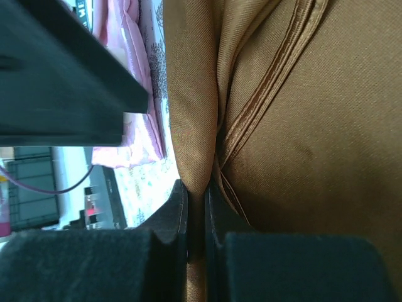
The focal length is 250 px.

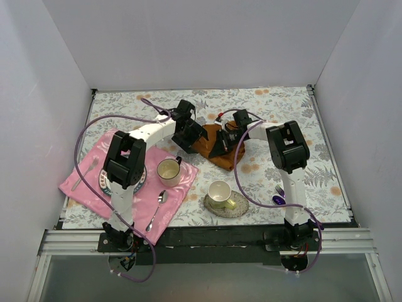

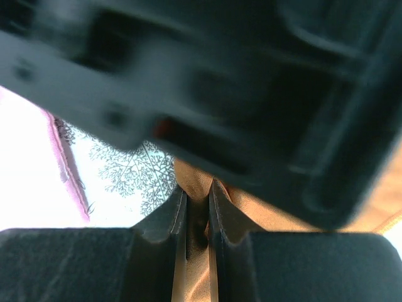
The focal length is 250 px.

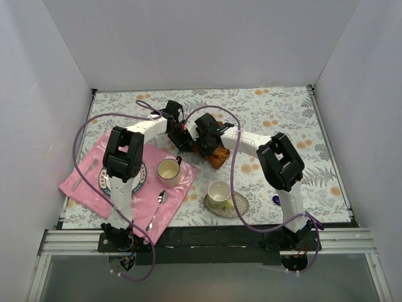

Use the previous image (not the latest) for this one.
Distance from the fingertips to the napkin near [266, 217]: 5 cm.
